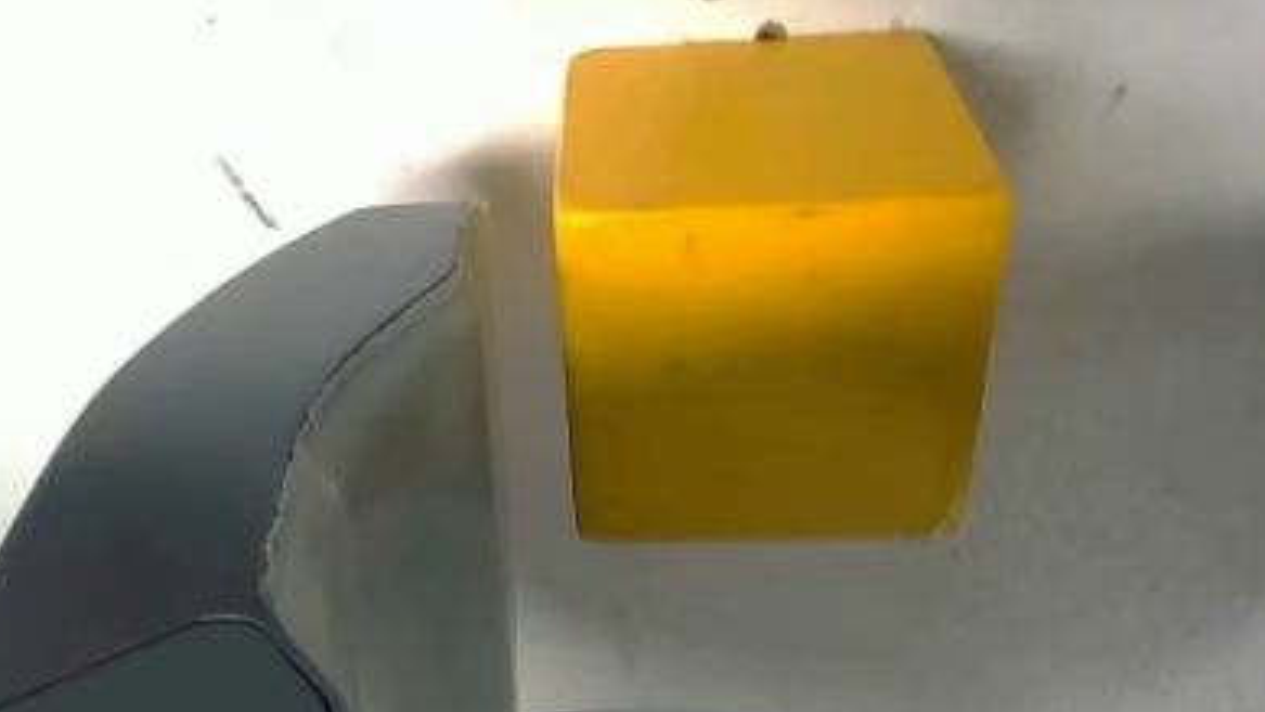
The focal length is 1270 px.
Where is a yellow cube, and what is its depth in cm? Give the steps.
Position in the image: (785, 209)
Edges: (560, 286), (999, 286)
Span in the image = 999 - 560 = 439 px
True span: about 3.9 cm
Distance from the camera = focal length * true span / span in the image = 1270 * 3.9 / 439 = 11.3 cm
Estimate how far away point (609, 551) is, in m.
0.190
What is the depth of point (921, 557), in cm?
18.5
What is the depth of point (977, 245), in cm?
11.0
